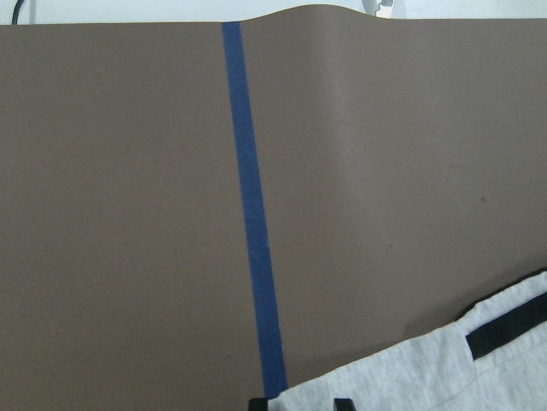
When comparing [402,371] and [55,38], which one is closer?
[402,371]

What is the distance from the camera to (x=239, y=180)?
0.195m

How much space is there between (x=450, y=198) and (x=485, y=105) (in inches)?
2.54

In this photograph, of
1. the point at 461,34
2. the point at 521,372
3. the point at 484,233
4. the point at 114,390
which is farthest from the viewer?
the point at 461,34

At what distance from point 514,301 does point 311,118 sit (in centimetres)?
13.4

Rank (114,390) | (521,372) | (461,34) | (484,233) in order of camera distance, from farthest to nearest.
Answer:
(461,34)
(484,233)
(521,372)
(114,390)

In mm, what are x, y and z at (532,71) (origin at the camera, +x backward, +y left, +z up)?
(-240, -157, 83)

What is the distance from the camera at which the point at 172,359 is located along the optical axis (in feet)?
0.547

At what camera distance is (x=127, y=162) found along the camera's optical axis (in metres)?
0.190

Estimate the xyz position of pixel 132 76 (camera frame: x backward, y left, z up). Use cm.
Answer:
(-20.5, 7.3, 6.7)

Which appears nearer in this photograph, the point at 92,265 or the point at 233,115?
the point at 92,265

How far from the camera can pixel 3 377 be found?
157 millimetres

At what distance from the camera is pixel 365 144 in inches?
8.25

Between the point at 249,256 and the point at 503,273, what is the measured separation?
127 millimetres

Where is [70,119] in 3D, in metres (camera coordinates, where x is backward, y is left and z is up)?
(-0.193, 0.099, 0.043)

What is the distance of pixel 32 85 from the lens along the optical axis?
0.196m

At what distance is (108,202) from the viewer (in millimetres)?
183

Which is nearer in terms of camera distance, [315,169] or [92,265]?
[92,265]

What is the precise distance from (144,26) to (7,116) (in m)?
0.083

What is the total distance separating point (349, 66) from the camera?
223 mm

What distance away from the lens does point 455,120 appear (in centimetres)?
22.2

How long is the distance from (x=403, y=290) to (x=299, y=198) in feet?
0.217

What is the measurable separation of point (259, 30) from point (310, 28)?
0.030 meters
